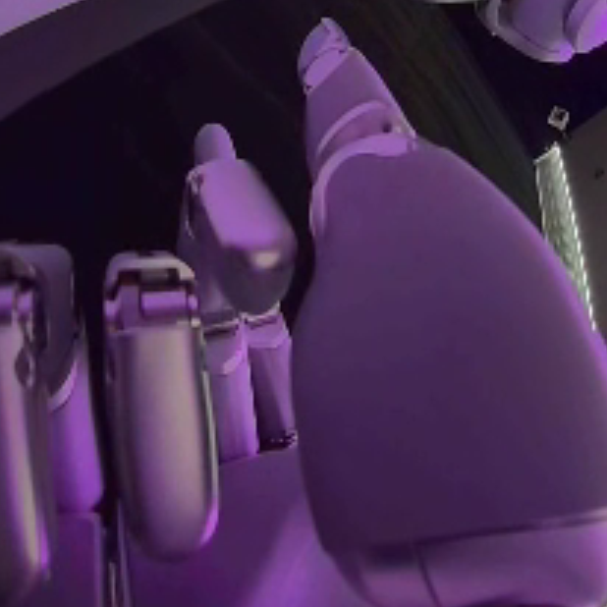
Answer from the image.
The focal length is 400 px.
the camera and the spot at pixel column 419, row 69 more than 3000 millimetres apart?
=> nope
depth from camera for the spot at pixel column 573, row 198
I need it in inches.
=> 76.2 inches
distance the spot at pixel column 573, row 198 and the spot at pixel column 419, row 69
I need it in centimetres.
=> 114.2 centimetres
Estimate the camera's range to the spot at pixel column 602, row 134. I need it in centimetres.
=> 197.1 centimetres
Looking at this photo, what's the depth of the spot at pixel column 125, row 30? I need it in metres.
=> 0.292 metres
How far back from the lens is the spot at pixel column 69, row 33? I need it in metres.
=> 0.227 metres
